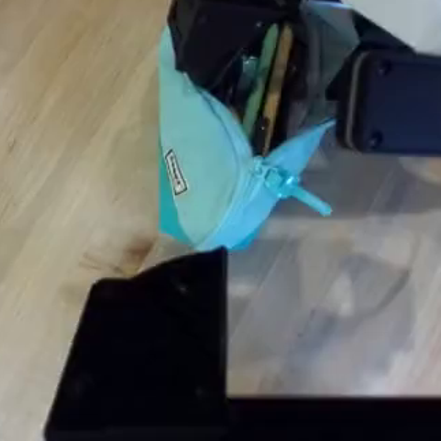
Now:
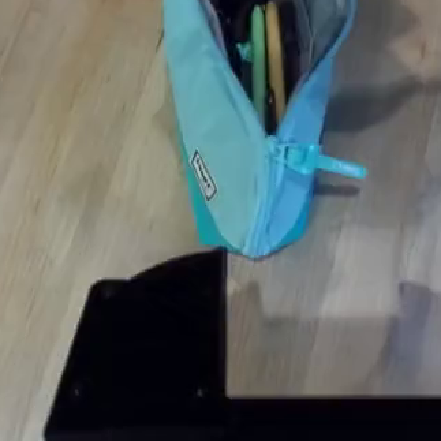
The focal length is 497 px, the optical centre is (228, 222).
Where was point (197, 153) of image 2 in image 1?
[172, 151]
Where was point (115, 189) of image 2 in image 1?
[90, 153]
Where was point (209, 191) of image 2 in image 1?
[179, 188]
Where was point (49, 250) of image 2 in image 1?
[16, 192]
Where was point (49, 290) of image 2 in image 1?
[8, 229]
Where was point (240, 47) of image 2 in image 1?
[245, 59]
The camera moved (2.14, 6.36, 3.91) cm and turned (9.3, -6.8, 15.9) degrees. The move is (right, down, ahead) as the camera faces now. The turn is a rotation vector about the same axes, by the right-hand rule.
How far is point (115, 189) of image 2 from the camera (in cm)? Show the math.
In image 1: (90, 153)
Lens distortion: small
With the camera's turn undone = (90, 153) rotated by (-9.3, 6.8, -15.9) degrees = (149, 265)
Shift in y = 265 - 189 = 76 px
Pixels from centre = 265 - 222 = 43 px
Depth = (focal length * move down - pixels from centre * move ahead) / shift = (497 * 6.36 - 43 * 3.91) / 76 = (3160.92 - 168.13) / 76 = 2992.79 / 76 = 39.4 cm
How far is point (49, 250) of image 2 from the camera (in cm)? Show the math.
In image 1: (16, 192)
Lens distortion: small
With the camera's turn undone = (16, 192) rotated by (-9.3, 6.8, -15.9) degrees = (91, 321)
Shift in y = 321 - 250 = 71 px
Pixels from centre = 321 - 222 = 99 px
Depth = (focal length * move down - pixels from centre * move ahead) / shift = (497 * 6.36 - 99 * 3.91) / 71 = (3160.92 - 387.09) / 71 = 2773.83 / 71 = 39.1 cm
